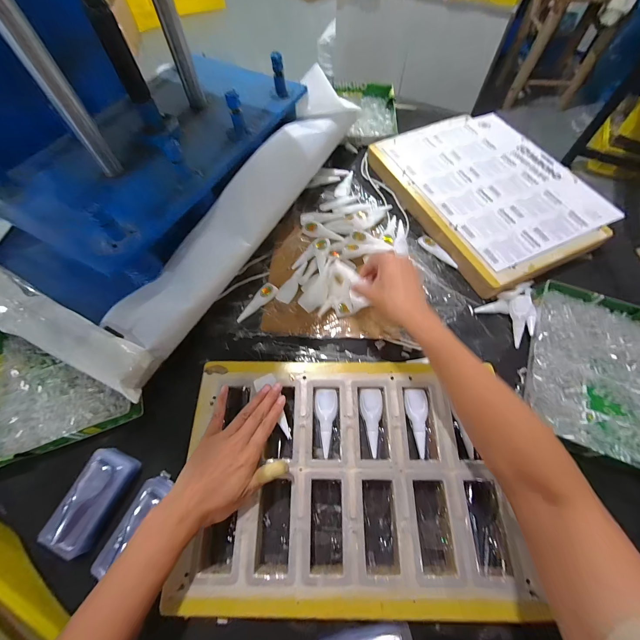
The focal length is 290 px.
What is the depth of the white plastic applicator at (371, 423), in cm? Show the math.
Opposite edges: (373, 388), (373, 459)
Actual size ≈ 9.6 cm
Size in pixels = 459 - 388 = 71 px
Depth = focal length × actual size / size in pixels = 290 × 9.6 / 71 = 39.2 cm
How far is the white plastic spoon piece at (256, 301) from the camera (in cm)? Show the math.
Opposite edges: (274, 285), (238, 323)
Actual size ≈ 8.9 cm
Size in pixels = √((274 - 238)² + (323 - 285)²) = 52 px
Depth = focal length × actual size / size in pixels = 290 × 8.9 / 52 = 49.6 cm
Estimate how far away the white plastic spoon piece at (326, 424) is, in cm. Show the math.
Opposite edges: (326, 388), (326, 459)
Actual size ≈ 9.6 cm
Size in pixels = 459 - 388 = 71 px
Depth = focal length × actual size / size in pixels = 290 × 9.6 / 71 = 39.2 cm
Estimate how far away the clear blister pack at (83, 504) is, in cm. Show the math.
Opposite edges: (124, 453), (55, 554)
Actual size ≈ 15.3 cm
Size in pixels = √((124 - 55)² + (554 - 453)²) = 122 px
Depth = focal length × actual size / size in pixels = 290 × 15.3 / 122 = 36.4 cm
